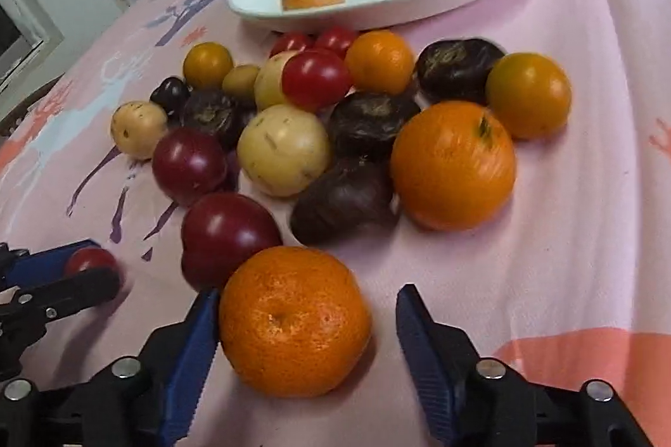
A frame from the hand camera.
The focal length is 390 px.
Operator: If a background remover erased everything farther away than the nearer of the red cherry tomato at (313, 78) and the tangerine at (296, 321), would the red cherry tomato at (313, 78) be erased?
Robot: yes
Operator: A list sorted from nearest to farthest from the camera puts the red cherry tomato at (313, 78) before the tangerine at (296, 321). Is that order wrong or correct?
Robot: wrong
